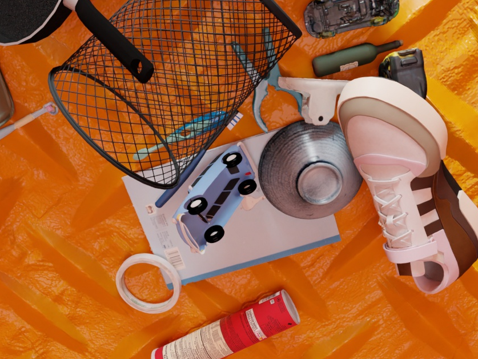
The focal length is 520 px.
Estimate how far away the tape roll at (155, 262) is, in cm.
73.6
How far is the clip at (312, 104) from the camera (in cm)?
63.2
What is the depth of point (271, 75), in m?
0.620
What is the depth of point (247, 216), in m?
0.699
